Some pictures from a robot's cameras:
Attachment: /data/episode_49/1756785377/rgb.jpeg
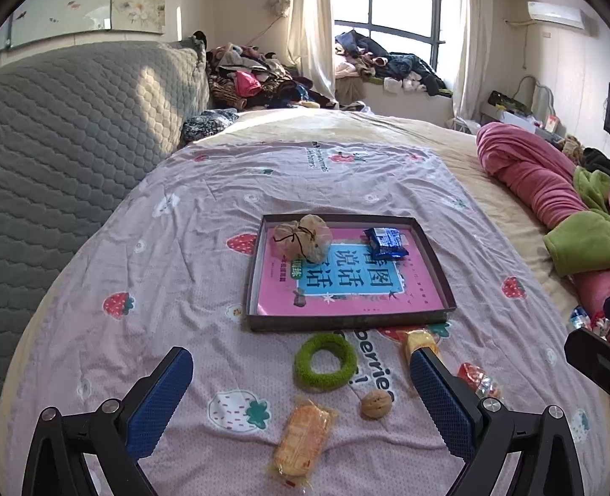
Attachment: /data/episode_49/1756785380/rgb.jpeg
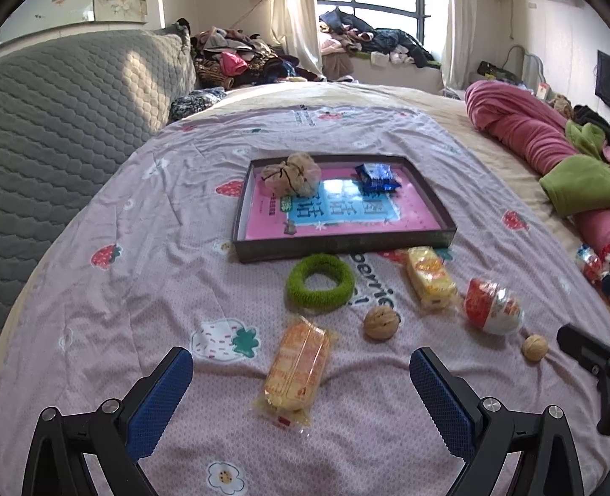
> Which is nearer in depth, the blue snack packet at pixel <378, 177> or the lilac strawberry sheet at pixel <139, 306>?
The lilac strawberry sheet.
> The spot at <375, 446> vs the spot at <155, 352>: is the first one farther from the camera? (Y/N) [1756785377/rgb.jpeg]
N.
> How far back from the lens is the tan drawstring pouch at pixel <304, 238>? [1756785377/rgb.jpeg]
Approximately 42.4 centimetres.
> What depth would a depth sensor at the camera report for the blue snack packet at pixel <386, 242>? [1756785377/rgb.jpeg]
Approximately 44.2 centimetres.
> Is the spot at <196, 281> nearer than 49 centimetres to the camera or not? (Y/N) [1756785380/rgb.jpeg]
Y.
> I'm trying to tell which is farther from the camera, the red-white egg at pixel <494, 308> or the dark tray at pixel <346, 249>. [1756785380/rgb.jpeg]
The dark tray.
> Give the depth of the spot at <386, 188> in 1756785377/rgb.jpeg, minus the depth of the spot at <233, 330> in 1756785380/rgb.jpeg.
37.2 centimetres.
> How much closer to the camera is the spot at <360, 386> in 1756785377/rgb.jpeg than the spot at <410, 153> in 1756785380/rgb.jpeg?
25.8 centimetres.
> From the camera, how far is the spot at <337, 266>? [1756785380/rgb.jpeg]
Approximately 29.8 centimetres.
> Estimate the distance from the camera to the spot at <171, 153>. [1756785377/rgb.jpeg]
Approximately 97.1 centimetres.
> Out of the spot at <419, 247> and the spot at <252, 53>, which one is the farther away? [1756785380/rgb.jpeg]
The spot at <252, 53>.
